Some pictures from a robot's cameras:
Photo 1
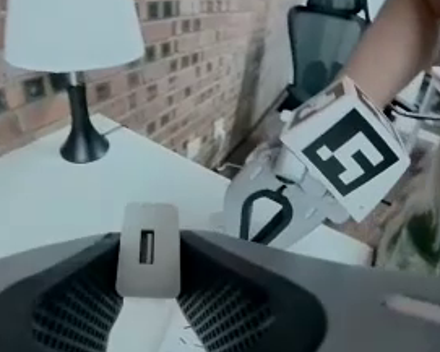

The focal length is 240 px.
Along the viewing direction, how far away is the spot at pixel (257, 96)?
approx. 1.752 m
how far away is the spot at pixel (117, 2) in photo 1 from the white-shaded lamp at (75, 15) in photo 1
approx. 0.061 m
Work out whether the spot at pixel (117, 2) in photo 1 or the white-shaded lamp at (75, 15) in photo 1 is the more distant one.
the spot at pixel (117, 2) in photo 1
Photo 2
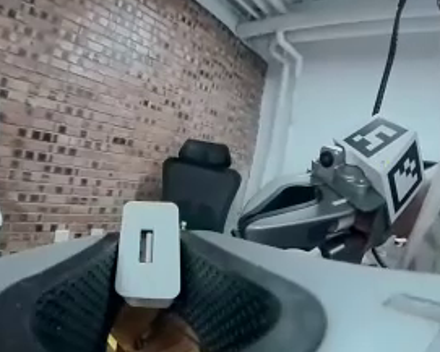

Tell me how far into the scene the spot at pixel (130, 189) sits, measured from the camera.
approx. 1.638 m
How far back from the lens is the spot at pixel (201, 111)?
approx. 2.058 m
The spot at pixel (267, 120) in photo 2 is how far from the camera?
approx. 2.909 m
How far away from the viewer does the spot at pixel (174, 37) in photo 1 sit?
approx. 0.636 m
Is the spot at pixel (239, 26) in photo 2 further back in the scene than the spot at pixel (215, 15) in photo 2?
yes
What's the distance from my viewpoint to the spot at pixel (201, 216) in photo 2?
approx. 1.601 m
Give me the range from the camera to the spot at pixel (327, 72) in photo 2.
approx. 2.408 m
